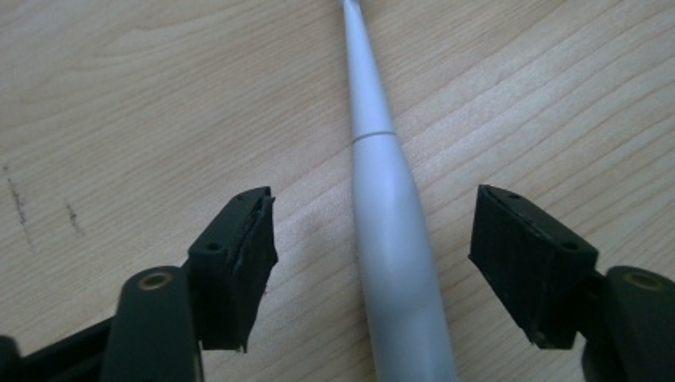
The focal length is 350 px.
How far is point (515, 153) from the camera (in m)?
0.131
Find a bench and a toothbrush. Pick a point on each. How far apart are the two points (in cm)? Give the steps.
Bench: at (120, 96), depth ~ 15.4 cm
Toothbrush: at (390, 239), depth ~ 11.0 cm
Difference in the image plane ~ 12.8 cm
Depth difference = 15.4 - 11.0 = 4.4 cm
Total distance = sqrt(difference in the image plane**2 + depth difference**2) = sqrt(12.8**2 + 4.4**2) = 13.5 cm
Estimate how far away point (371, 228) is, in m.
0.113
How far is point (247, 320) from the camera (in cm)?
7.8
